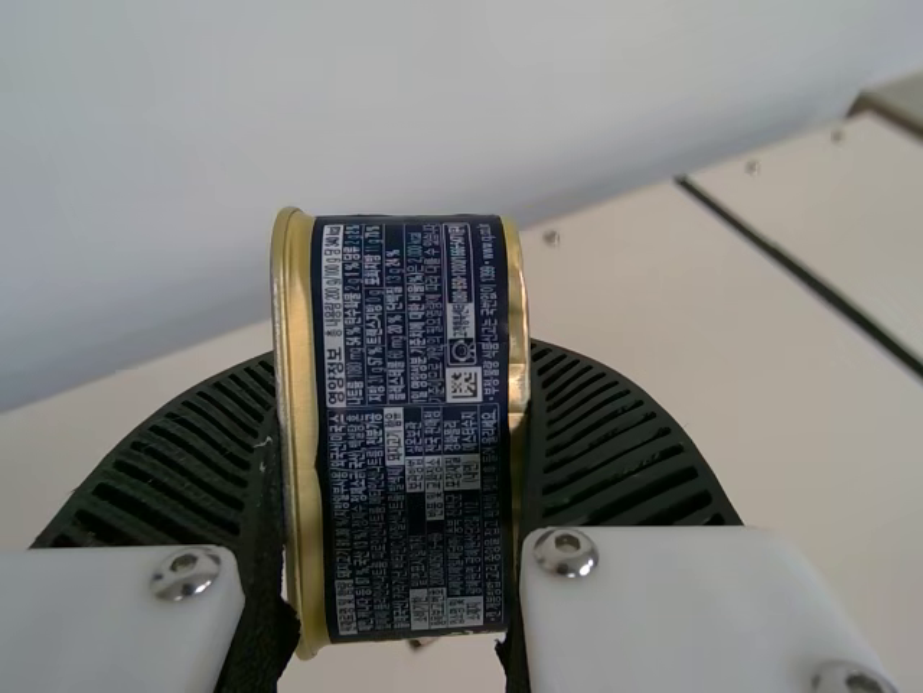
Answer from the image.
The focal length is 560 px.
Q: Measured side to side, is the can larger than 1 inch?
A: Yes.
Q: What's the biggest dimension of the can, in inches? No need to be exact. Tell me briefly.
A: Maybe 3 inches.
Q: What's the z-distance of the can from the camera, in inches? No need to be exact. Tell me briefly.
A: 4 inches, roughly.
